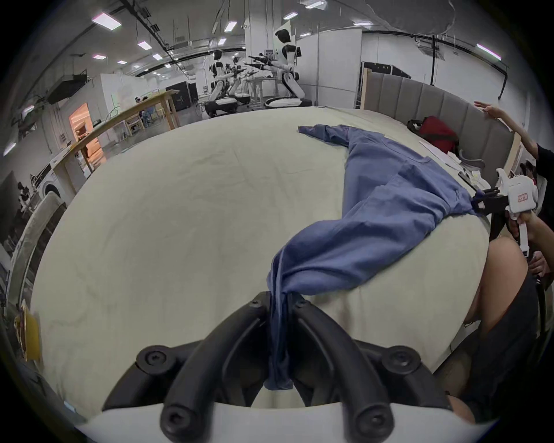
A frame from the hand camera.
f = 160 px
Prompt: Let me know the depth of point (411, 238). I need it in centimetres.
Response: 14.8

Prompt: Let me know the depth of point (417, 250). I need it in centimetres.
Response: 14.1

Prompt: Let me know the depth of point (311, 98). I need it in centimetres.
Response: 282.6

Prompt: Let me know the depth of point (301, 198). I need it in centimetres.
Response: 23.8

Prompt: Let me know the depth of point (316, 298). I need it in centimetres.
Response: 11.9

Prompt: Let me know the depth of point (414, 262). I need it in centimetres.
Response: 14.5

